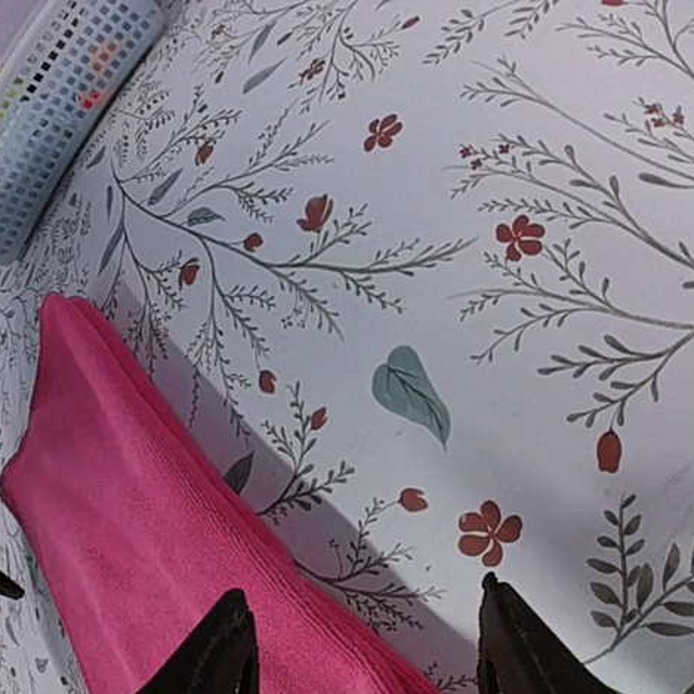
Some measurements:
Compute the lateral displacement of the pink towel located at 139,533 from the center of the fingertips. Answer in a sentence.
It comes to 84 millimetres left.
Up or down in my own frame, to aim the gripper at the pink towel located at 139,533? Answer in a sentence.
Go down.
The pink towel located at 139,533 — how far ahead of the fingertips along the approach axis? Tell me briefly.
Estimated 62 millimetres.
